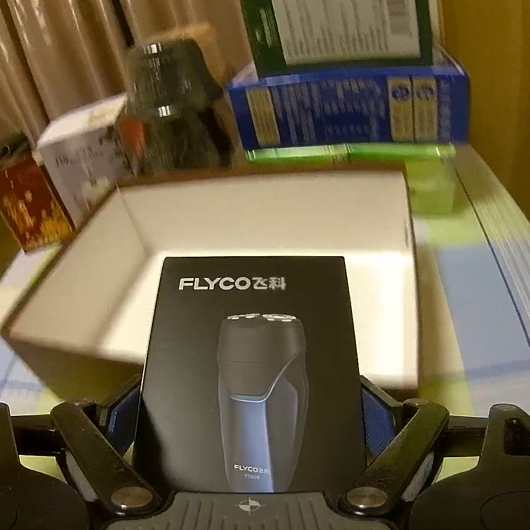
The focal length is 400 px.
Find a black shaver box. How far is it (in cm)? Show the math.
Pixel: (251, 378)
Opposite edges: (143, 376), (358, 373)
Size in pixels = sqrt((358 - 143)^2 + (376 - 373)^2) = 215 px
Actual size: about 6.9 cm
Depth = focal length * actual size / size in pixels = 400 * 6.9 / 215 = 12.8 cm
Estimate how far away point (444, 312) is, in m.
0.363
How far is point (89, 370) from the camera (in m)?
0.285
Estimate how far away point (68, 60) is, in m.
1.227
